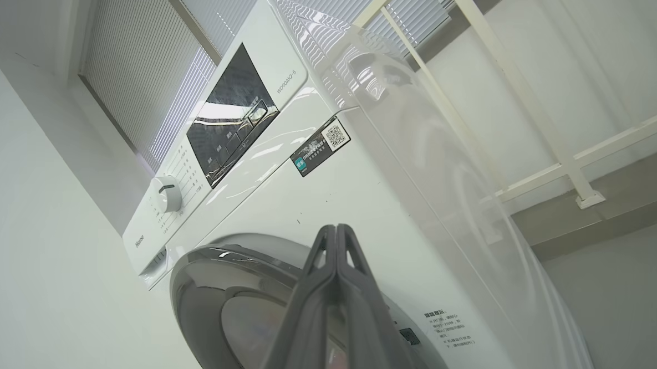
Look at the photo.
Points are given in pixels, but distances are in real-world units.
straight-line distance the spot at pixel x=423, y=265 to the spot at pixel x=512, y=138: 36.0 inches.
the spot at pixel x=512, y=138 depth from viewpoint: 36.8 inches.
the spot at pixel x=65, y=97 vs the spot at pixel x=607, y=157 nearer: The spot at pixel x=607, y=157.
farther from lens, the spot at pixel x=423, y=265 or the spot at pixel x=427, y=38: The spot at pixel x=427, y=38.
dist the spot at pixel x=65, y=97 to the spot at pixel x=427, y=38: 92.5 inches.
viewer distance to the spot at pixel x=164, y=82: 60.5 inches.
camera depth of the spot at pixel x=25, y=237: 53.6 inches.
